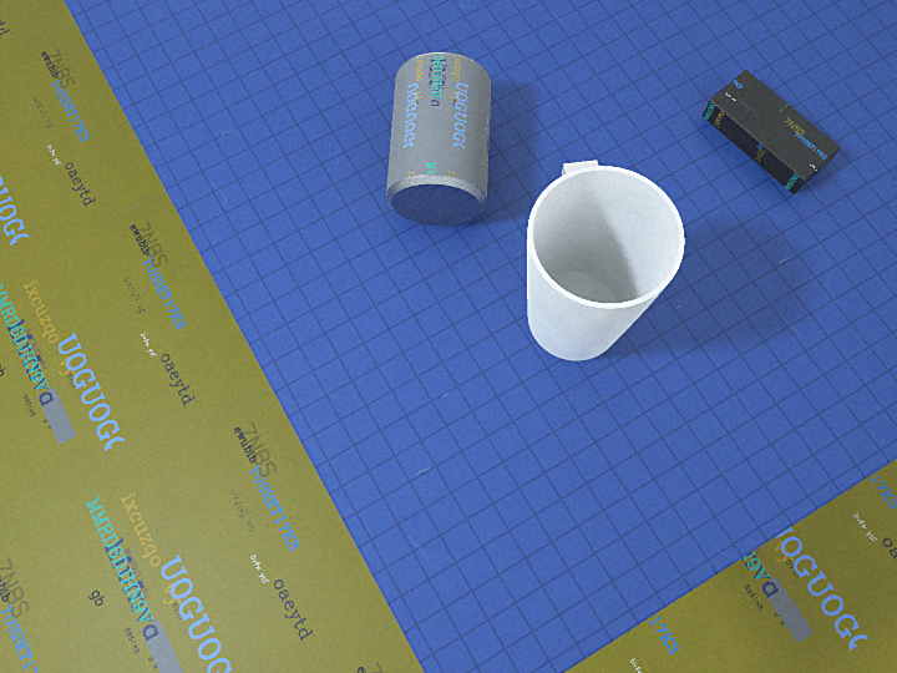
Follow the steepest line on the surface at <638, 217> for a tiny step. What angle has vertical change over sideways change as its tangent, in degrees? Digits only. 86
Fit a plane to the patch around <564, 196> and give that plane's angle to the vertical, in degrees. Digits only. 4
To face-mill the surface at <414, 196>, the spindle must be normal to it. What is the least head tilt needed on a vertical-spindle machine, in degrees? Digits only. 90
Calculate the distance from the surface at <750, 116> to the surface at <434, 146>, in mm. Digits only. 256
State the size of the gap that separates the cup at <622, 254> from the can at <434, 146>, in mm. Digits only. 62
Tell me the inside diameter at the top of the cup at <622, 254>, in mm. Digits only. 87
